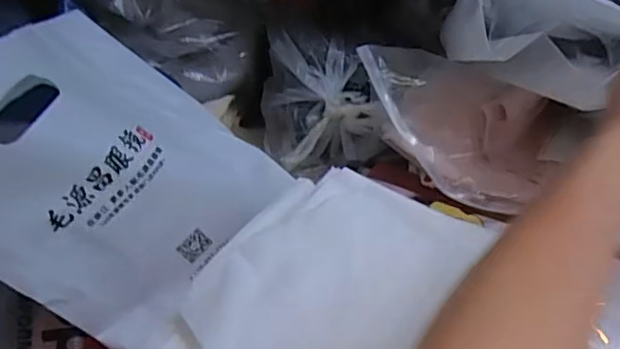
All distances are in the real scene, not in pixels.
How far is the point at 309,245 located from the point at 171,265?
153mm

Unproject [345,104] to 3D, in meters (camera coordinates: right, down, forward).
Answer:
(0.036, -0.071, 0.569)

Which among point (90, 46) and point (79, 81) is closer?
point (79, 81)

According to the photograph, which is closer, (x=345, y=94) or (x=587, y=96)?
(x=587, y=96)

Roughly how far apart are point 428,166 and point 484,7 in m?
0.148

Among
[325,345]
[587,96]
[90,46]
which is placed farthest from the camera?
[90,46]

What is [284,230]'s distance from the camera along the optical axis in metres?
0.394

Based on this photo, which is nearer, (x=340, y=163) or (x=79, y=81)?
(x=79, y=81)

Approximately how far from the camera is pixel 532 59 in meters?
0.482

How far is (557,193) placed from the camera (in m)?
0.283

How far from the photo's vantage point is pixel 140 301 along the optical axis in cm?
47.2

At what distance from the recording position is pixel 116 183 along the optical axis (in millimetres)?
431

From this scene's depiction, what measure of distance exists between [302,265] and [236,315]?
54 millimetres

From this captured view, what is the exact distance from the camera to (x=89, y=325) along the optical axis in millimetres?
454

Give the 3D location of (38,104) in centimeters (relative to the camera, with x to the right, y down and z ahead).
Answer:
(-18.9, -4.9, 40.6)

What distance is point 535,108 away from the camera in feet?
1.704

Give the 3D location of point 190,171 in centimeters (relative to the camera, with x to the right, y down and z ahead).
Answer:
(-9.9, -0.3, 47.9)

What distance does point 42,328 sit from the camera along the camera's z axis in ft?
1.507

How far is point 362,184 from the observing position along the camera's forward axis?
1.487 feet

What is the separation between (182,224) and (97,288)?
0.080m

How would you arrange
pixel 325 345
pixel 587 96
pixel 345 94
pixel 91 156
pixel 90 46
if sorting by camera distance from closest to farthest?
pixel 325 345 → pixel 91 156 → pixel 587 96 → pixel 90 46 → pixel 345 94

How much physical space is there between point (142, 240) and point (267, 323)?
163 mm

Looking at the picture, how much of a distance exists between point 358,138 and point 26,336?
0.334 meters
